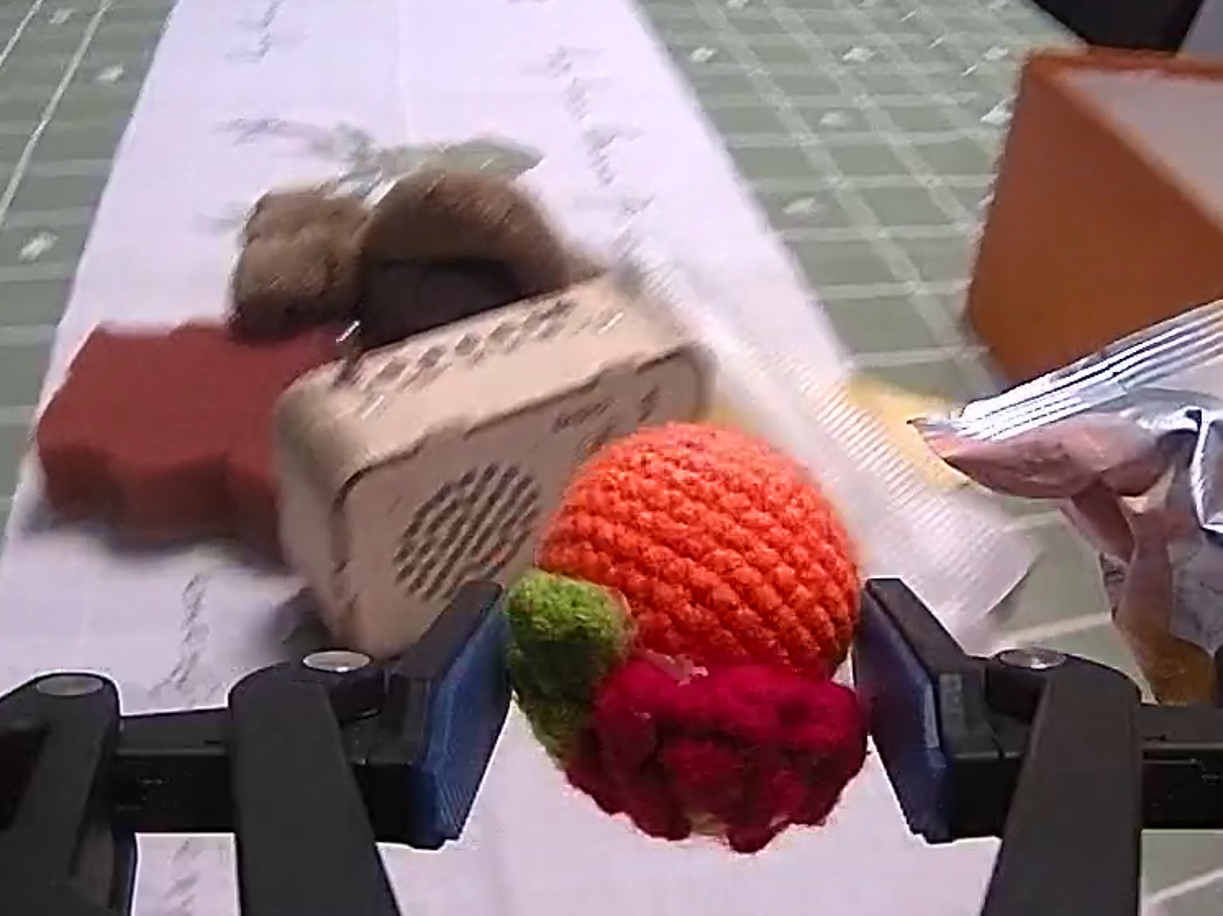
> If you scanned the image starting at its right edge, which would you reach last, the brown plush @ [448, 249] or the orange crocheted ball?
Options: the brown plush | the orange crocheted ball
the brown plush
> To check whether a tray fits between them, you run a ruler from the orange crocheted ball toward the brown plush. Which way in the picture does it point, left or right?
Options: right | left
left
